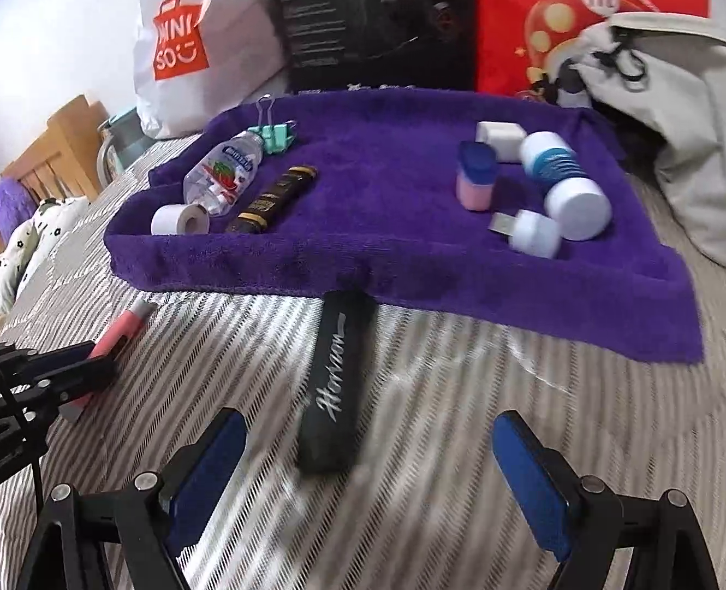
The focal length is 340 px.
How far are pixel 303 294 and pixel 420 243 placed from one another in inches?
2.53

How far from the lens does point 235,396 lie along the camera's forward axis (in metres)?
0.14

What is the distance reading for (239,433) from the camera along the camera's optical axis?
0.10 meters

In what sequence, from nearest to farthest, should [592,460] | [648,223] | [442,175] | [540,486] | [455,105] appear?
[540,486]
[592,460]
[648,223]
[442,175]
[455,105]

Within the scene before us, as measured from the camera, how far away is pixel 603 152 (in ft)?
0.58

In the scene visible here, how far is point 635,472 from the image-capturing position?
0.292 ft

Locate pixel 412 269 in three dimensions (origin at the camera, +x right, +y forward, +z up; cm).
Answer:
(2.0, 13.3, 1.0)

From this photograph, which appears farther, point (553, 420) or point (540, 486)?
point (553, 420)

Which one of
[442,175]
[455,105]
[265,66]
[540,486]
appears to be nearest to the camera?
[540,486]

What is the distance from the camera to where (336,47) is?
0.949ft

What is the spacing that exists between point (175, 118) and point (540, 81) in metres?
0.41

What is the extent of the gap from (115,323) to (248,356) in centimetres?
9.8

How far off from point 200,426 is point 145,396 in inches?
1.69

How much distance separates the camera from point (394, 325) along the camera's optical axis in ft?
0.49

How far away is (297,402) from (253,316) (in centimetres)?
5.5

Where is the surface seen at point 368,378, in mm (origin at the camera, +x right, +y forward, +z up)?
(2, 136, -35)

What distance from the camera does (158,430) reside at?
130 millimetres

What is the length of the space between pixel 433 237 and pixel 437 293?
5.0cm

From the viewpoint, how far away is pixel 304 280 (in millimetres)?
153

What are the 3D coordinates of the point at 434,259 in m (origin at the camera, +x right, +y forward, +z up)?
(0.027, 0.127, 0.014)

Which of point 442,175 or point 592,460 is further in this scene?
point 442,175

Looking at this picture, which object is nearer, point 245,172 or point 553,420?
point 553,420

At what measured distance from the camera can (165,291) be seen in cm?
18.6
